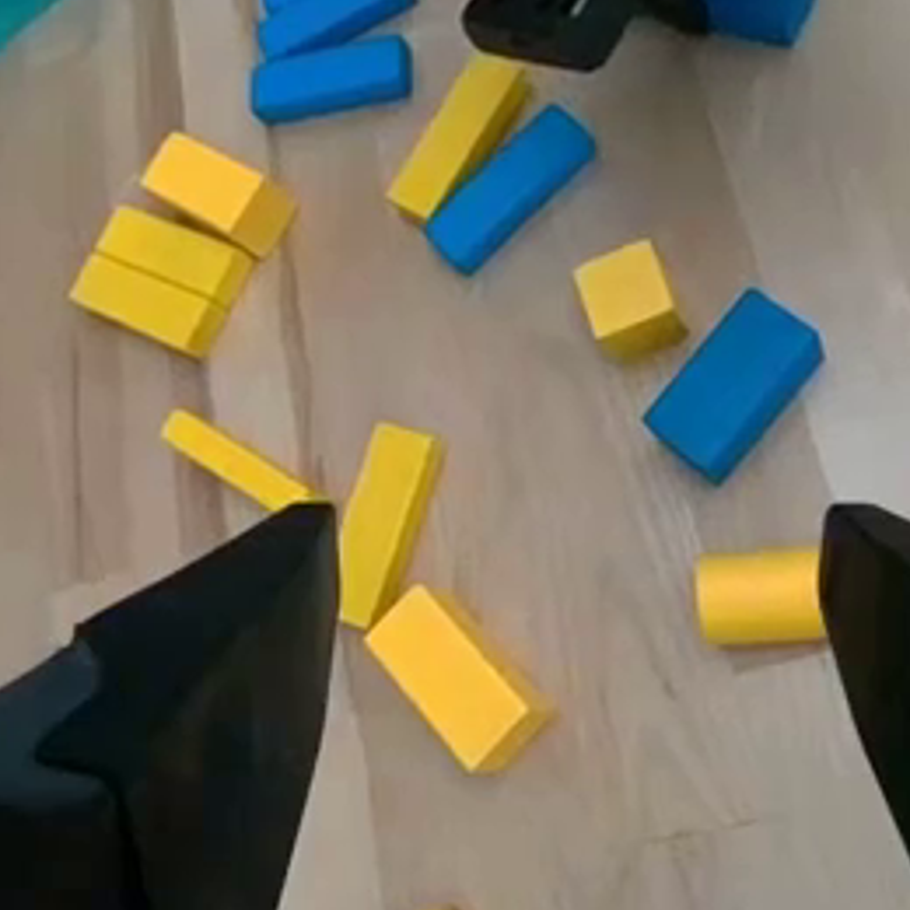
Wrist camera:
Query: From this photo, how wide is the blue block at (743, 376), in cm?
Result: 3.5 centimetres.
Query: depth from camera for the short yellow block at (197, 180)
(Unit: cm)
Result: 49.3 centimetres.
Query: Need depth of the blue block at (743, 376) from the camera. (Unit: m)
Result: 0.381 metres.
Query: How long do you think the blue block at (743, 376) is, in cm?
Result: 5.9 centimetres.
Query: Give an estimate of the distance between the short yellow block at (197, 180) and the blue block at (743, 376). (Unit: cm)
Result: 25.4 centimetres.
